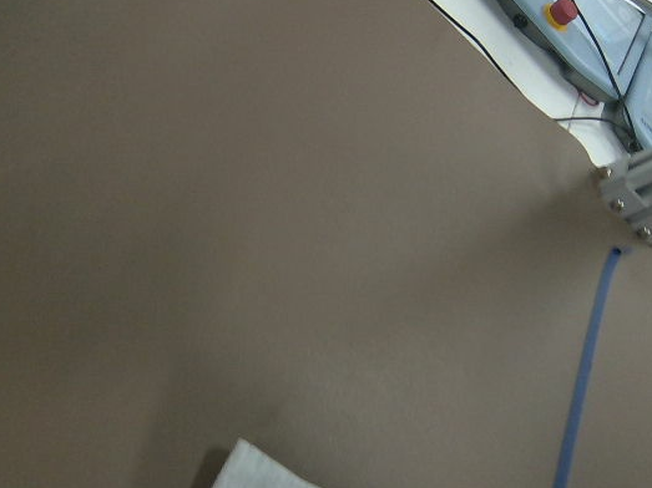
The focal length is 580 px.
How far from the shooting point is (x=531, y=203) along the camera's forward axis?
16.25 inches

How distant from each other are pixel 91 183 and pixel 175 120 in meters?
0.056

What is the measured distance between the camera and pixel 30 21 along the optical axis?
269mm

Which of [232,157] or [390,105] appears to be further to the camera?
[390,105]

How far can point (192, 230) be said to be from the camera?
0.899ft

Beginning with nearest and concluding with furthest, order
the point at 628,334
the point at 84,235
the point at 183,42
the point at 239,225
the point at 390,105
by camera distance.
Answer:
the point at 84,235
the point at 239,225
the point at 183,42
the point at 390,105
the point at 628,334

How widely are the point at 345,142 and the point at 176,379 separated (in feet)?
0.563

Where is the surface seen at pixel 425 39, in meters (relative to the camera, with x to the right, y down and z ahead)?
(0.070, -0.144, 0.417)

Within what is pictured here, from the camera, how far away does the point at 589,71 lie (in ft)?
2.222

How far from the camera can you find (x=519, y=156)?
424mm

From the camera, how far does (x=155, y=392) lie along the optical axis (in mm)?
239

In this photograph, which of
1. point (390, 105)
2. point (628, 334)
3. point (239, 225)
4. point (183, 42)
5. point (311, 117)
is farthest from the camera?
point (628, 334)

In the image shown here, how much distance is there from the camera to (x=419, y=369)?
310mm

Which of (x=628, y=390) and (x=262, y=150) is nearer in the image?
(x=262, y=150)

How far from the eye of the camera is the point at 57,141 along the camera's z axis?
0.840ft

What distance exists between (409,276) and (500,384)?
8.3 cm

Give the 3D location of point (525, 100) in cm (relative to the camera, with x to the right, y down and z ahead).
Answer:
(15.2, -11.0, 45.3)

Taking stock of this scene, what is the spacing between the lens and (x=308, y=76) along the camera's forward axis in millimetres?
347

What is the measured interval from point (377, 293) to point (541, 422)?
0.130m

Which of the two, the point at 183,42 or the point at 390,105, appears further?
the point at 390,105

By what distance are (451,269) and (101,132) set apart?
0.209 m

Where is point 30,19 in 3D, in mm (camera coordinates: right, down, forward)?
(-138, -105, 270)

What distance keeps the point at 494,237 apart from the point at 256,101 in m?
0.176
